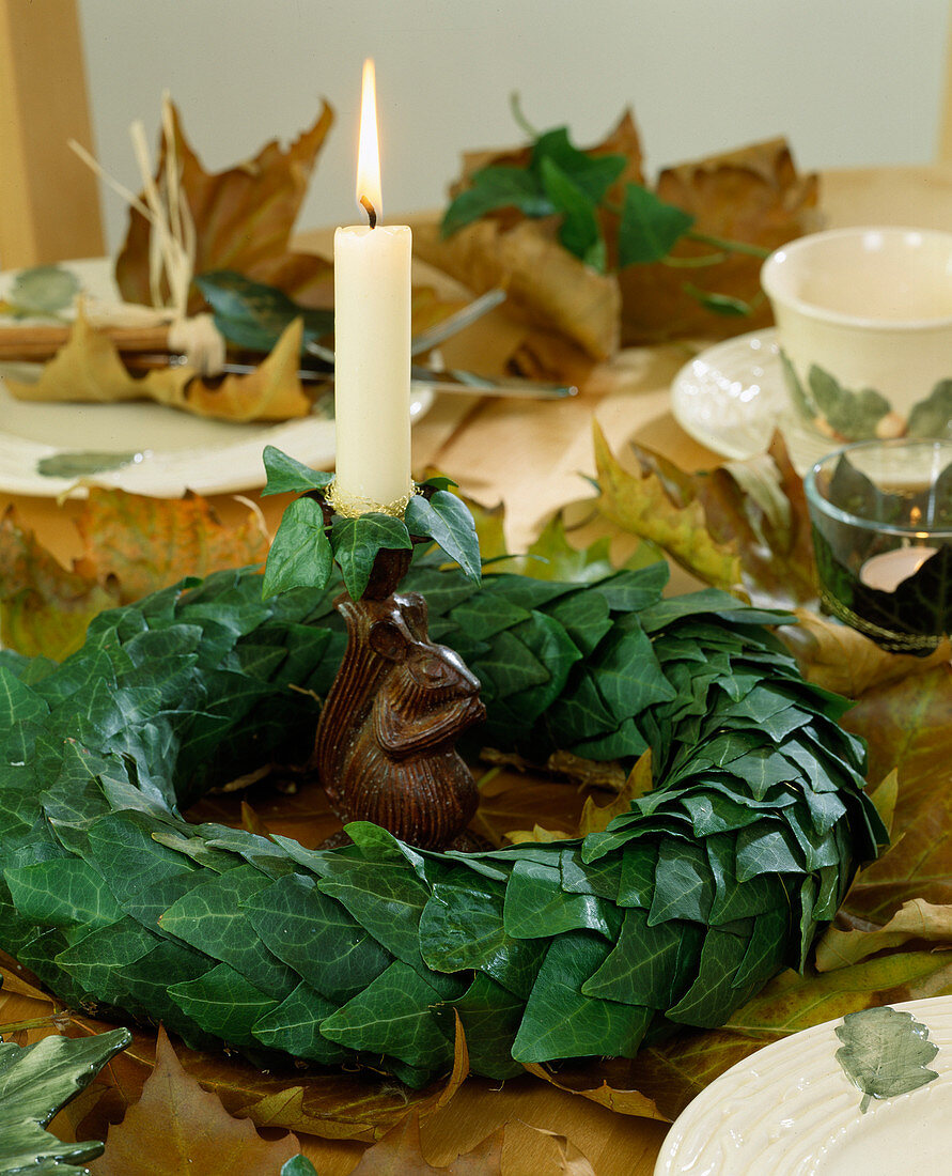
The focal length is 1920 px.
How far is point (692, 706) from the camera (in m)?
0.498
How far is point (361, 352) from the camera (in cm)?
45.1
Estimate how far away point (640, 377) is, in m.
0.817
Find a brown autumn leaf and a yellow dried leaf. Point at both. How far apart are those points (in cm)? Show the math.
Brown autumn leaf: at (171, 384), depth: about 76.2 cm
Yellow dried leaf: at (237, 218), depth: about 82.3 cm
Difference across the image: about 8.0 cm
Depth difference = 82.3 - 76.2 = 6.1 cm
Distance = sqrt(difference across the image^2 + depth difference^2) = sqrt(8.0^2 + 6.1^2) = 10.1 cm
